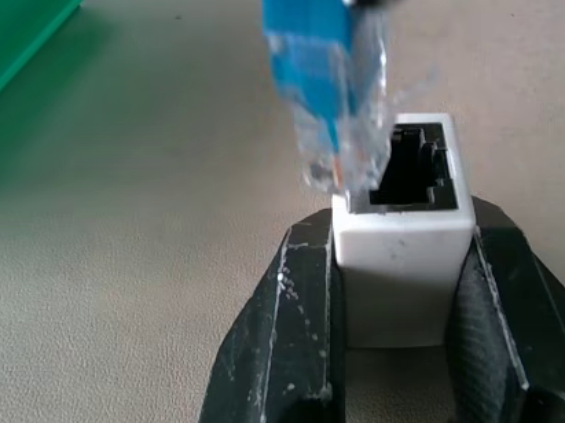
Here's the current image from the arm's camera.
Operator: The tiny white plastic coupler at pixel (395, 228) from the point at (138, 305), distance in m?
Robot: 0.052 m
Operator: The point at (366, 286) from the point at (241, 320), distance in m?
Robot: 0.019 m
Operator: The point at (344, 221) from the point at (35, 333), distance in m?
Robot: 0.062 m
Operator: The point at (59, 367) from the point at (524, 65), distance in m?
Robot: 0.119 m
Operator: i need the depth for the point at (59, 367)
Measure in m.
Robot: 0.095 m
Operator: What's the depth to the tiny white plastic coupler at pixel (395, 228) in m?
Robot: 0.069 m
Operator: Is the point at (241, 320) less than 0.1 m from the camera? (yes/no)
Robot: Yes
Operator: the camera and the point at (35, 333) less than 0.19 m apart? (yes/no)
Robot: Yes
